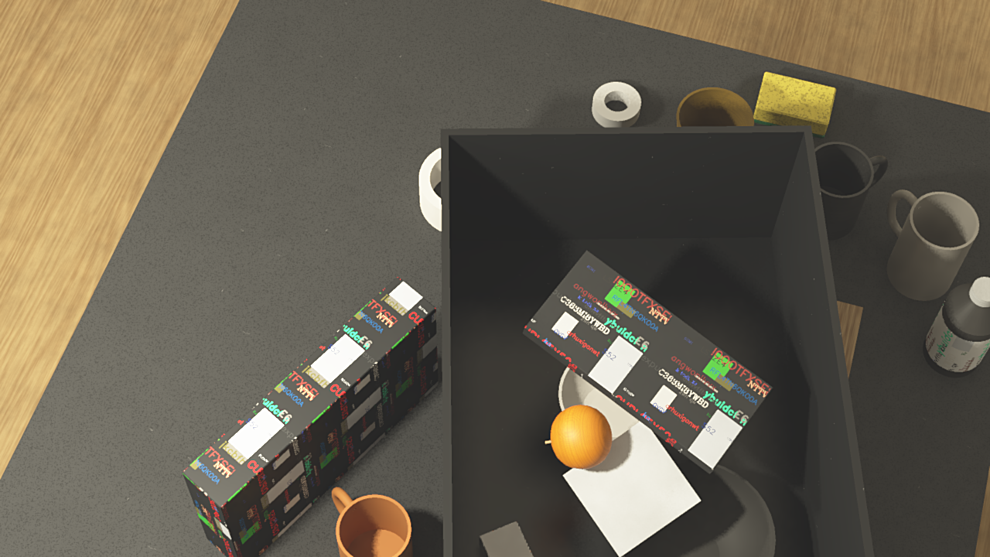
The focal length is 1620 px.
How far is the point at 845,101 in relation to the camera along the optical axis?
2.044 m

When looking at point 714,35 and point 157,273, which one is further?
point 714,35

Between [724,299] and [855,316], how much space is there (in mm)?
152

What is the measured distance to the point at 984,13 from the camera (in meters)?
3.159

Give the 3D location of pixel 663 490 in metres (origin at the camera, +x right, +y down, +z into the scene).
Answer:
(0.174, 0.218, 1.668)

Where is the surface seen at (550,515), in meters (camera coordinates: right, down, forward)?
(0.060, 0.256, 1.756)

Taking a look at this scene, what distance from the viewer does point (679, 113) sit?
1.916 meters

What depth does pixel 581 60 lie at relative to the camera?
207.0 cm

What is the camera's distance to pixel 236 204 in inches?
76.86

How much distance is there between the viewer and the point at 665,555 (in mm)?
1731

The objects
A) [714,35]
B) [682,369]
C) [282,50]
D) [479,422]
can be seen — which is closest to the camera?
[682,369]

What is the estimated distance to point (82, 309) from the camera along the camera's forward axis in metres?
2.797

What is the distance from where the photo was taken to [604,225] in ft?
6.254

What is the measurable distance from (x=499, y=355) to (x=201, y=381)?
338 millimetres

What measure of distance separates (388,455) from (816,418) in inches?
18.31

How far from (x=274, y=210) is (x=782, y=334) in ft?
2.028

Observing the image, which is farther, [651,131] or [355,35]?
[355,35]
